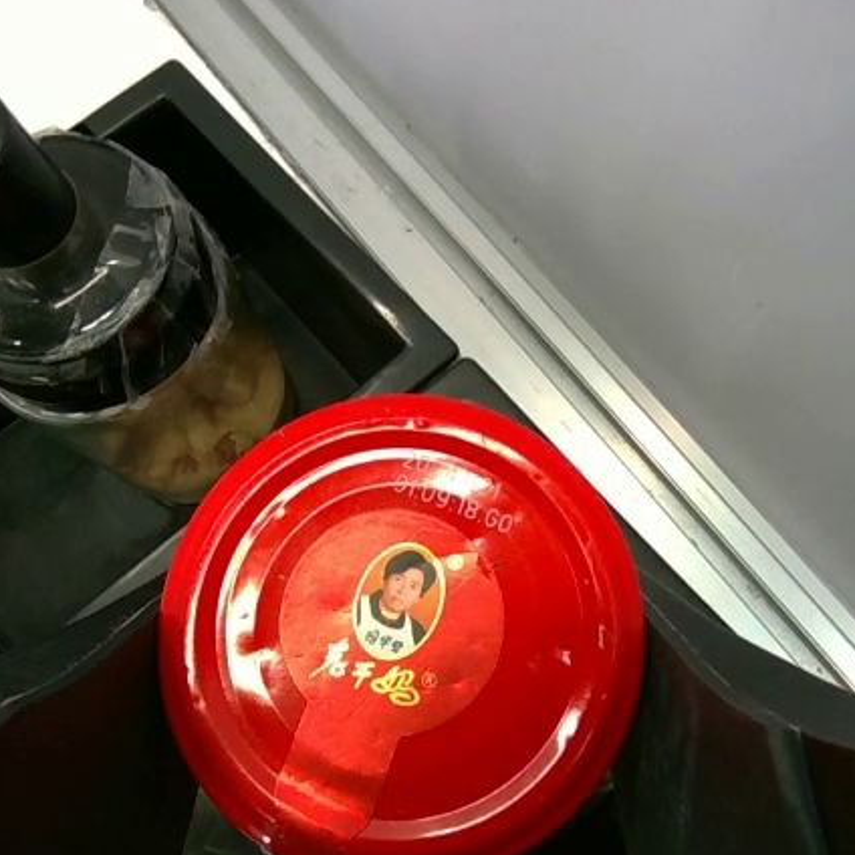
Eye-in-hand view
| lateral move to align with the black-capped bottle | left by 0.07 metres |
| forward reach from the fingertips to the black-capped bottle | 0.05 metres |
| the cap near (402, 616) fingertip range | 0.04 metres |
